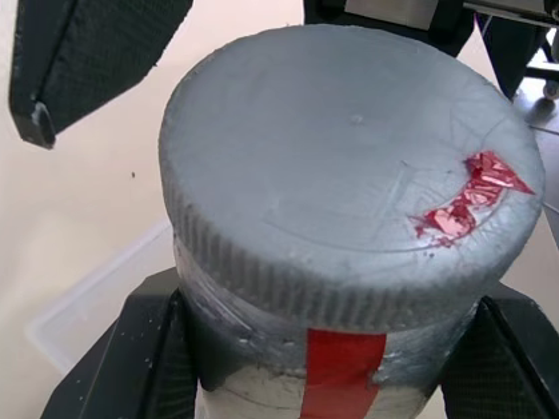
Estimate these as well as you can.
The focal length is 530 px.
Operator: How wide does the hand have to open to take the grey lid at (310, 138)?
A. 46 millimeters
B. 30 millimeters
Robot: A
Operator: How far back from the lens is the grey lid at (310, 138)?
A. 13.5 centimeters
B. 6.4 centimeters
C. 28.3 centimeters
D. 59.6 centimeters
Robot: B
